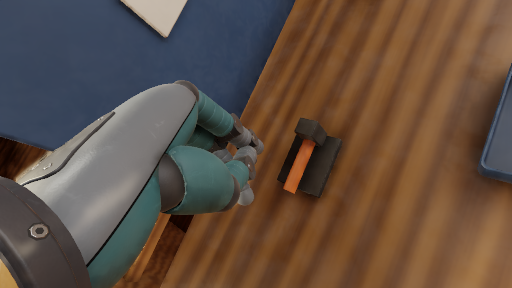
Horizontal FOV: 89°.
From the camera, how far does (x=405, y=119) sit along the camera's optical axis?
38.9cm

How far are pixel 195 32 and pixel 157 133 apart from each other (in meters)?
0.589

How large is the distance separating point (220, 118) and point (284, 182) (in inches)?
11.88

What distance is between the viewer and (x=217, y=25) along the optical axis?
0.657 metres

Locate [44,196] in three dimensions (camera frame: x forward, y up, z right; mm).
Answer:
(69, -14, -56)

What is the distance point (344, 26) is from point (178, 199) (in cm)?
52.3

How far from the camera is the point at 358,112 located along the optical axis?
43.1 centimetres

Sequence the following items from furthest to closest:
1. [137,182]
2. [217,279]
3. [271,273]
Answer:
[217,279] > [271,273] > [137,182]

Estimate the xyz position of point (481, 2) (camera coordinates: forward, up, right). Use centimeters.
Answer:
(39.2, 21.3, 33.9)

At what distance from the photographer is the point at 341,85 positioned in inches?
18.36

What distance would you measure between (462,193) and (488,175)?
1.35 inches

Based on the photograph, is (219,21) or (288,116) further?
(219,21)

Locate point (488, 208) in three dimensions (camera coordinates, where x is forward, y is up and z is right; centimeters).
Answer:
(30.5, -7.6, 27.2)

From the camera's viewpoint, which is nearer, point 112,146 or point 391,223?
point 112,146

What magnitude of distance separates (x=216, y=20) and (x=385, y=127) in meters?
0.482

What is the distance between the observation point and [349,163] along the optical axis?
409 mm

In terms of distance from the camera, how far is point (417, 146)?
14.46 inches

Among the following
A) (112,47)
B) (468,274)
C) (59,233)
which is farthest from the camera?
(112,47)

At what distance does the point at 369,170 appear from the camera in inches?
15.33

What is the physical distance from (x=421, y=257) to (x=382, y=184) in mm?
100

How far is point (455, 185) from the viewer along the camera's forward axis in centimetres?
32.9

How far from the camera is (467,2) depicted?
15.85 inches
